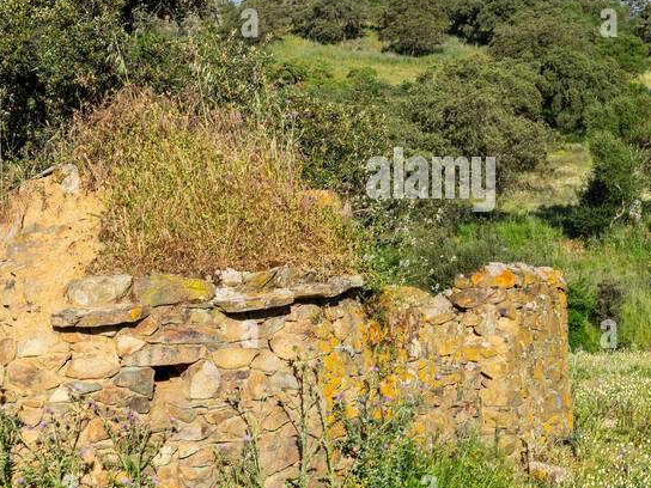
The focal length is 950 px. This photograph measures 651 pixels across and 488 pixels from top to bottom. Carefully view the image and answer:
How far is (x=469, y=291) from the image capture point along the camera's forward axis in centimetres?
897

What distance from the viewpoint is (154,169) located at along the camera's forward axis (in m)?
7.63

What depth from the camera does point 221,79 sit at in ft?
50.1

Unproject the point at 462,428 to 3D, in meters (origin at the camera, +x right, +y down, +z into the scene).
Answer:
(1.26, 1.69, 8.61)

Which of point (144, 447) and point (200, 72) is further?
point (200, 72)

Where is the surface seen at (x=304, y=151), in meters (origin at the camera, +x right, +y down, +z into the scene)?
(-0.35, -1.66, 17.10)

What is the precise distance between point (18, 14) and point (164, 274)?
33.2ft

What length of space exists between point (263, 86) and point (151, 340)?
989cm

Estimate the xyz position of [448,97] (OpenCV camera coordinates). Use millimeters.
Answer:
(4913, -5850, 37570)

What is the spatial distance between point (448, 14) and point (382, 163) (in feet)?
200

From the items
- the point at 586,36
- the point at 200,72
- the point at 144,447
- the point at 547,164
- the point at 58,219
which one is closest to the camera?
the point at 144,447

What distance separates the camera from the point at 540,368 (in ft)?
30.7

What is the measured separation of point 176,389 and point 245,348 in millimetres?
553

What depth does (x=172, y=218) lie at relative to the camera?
727cm

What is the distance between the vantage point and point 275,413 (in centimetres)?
696

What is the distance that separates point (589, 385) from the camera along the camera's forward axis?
14.8 metres

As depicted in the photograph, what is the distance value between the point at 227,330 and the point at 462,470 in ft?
7.68

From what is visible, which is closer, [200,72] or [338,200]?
[338,200]

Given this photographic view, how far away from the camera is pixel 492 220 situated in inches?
1461

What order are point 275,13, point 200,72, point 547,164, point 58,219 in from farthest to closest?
point 547,164, point 275,13, point 200,72, point 58,219

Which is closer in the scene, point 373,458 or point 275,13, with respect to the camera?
point 373,458

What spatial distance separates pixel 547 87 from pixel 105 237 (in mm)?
47679

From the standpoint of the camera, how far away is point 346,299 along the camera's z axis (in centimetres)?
762
